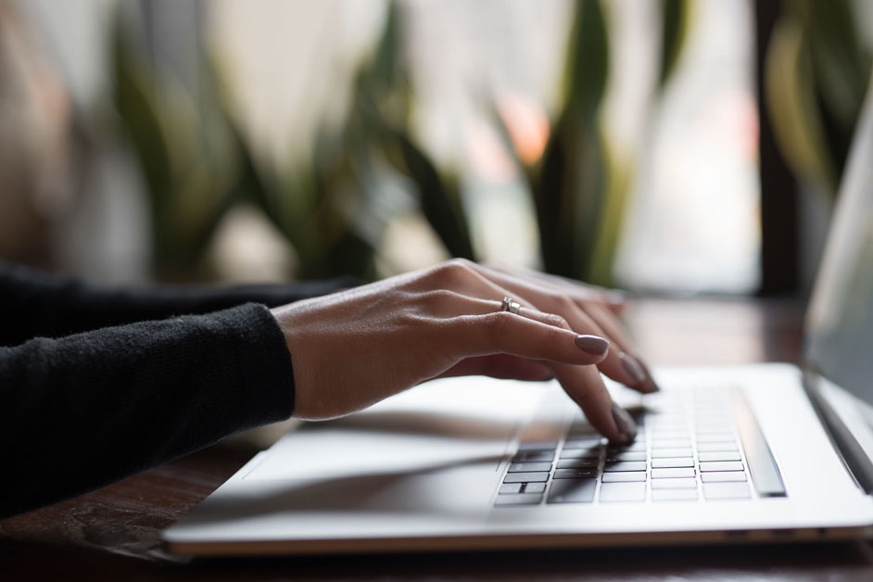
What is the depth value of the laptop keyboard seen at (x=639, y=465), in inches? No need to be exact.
17 in from the camera.

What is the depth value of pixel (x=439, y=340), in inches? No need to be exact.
18 in from the camera.

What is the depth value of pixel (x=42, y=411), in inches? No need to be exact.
16 in from the camera.

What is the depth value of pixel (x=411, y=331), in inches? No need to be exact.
18 in from the camera.

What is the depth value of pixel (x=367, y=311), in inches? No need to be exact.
19 in from the camera.

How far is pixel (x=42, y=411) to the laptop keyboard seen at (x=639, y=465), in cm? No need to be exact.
21 cm or so.

